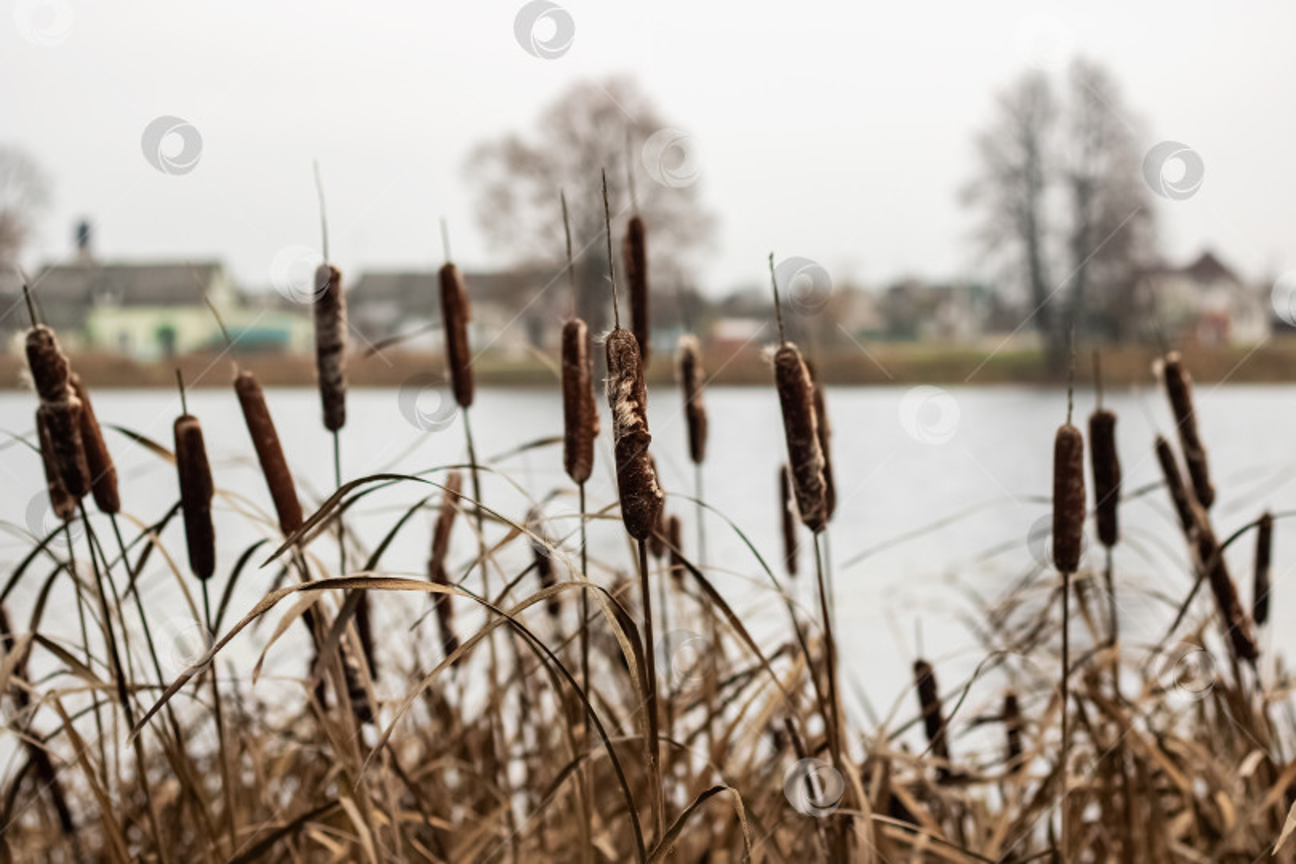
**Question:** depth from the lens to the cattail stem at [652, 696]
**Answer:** It's 4.7 feet away.

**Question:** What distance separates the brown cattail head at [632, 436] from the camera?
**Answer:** Somewhere near 4.7 feet.

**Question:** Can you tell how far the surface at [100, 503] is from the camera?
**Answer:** Around 5.1 feet.

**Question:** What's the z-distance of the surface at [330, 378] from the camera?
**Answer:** Its depth is about 5.2 feet.

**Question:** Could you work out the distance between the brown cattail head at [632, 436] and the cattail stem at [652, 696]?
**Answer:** About 0.7 feet.

